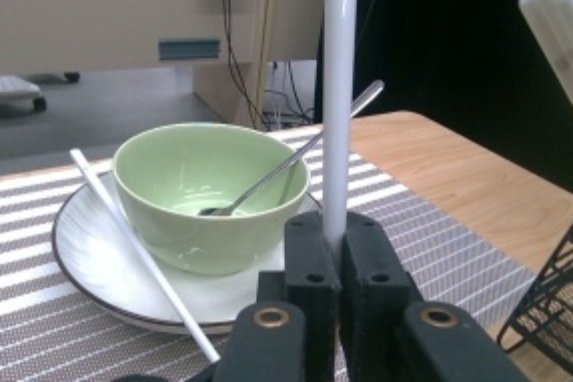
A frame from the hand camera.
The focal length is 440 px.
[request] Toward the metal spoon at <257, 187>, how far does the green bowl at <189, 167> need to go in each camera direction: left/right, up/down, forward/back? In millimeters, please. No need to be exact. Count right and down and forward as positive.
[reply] [51, 16, -20]
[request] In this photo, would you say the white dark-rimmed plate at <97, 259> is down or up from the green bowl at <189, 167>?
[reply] down
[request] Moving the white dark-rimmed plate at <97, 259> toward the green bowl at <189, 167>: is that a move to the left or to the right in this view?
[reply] right
